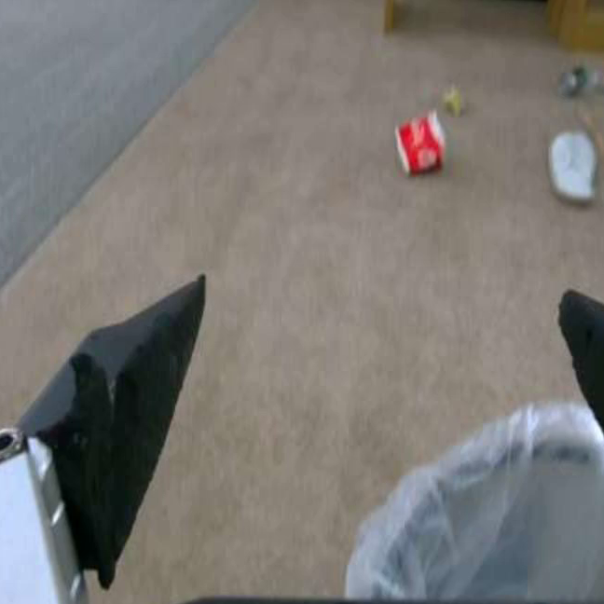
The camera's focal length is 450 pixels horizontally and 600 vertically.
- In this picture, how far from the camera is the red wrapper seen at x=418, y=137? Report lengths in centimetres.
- 101.8 cm
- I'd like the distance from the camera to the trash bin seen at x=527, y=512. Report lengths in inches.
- 10.7 in
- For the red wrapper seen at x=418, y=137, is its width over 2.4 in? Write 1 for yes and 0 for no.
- 1
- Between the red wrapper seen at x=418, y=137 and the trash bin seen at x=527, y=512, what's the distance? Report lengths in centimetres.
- 83.9 cm
